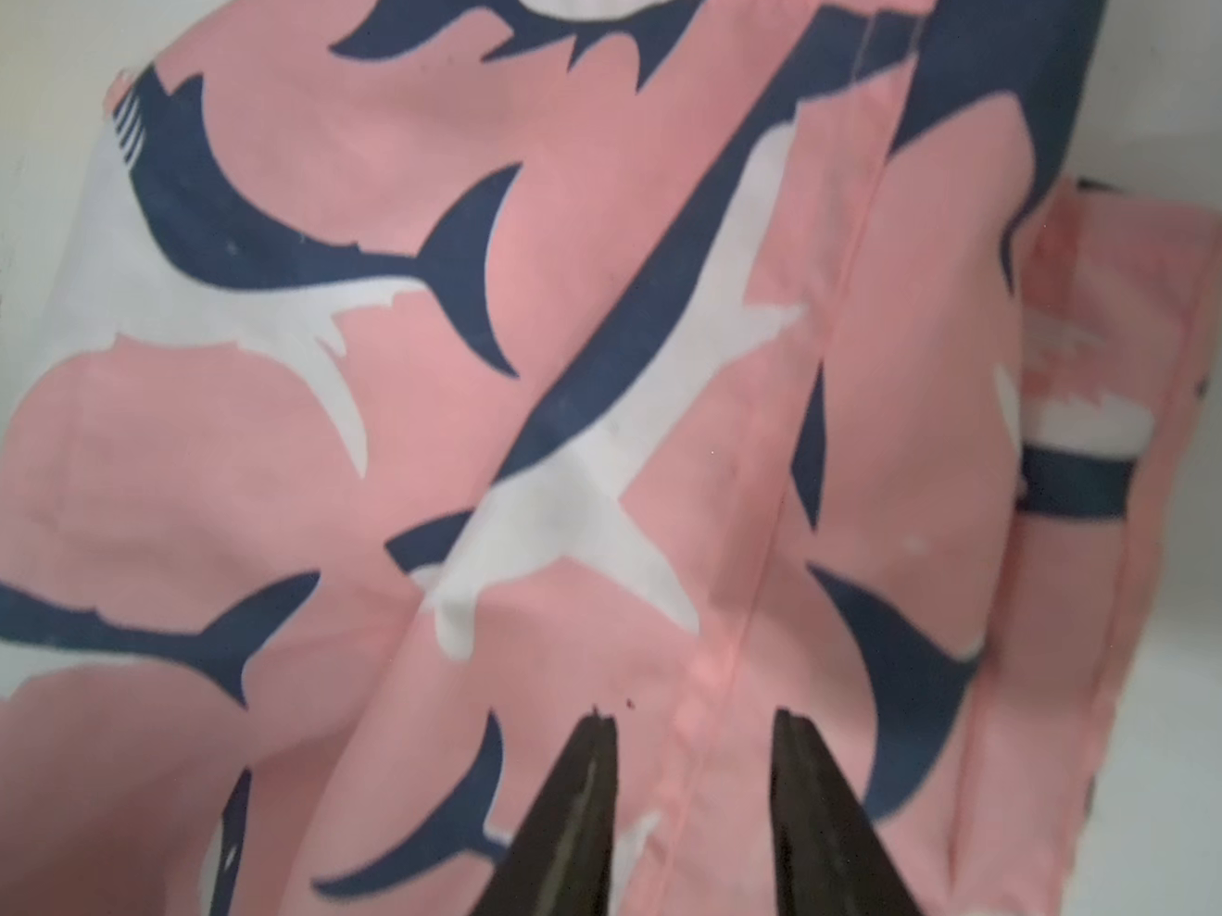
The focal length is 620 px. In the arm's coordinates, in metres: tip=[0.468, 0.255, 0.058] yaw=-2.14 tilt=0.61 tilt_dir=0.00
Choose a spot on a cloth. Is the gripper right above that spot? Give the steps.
Cloth: pixel (611, 355)
Going straight down, the gripper lands at: (739, 669)
Error right in the picture ≈ -0.028 m
Error up in the picture ≈ 0.062 m
Picture right, in the arm's axes = (cos(yaw), sin(yaw)) = (cos(-2.14), sin(-2.14)) = (-0.539, -0.842)
Picture up, in the arm's axes = (-sin(yaw), cos(yaw)) = (0.842, -0.539)
Move = error right × picture right + error up × picture up = -0.028 × (-0.539, -0.842) + 0.062 × (0.842, -0.539) = (0.067, -0.010) m
Target = tip + move = (0.468, 0.255) + (0.067, -0.010) = (0.535, 0.245) m
Distance to move = √(0.067² + (-0.010)²) = 0.068 m
Lined up (within 0.02 m)? 0.068 ≥ 0.02, so no
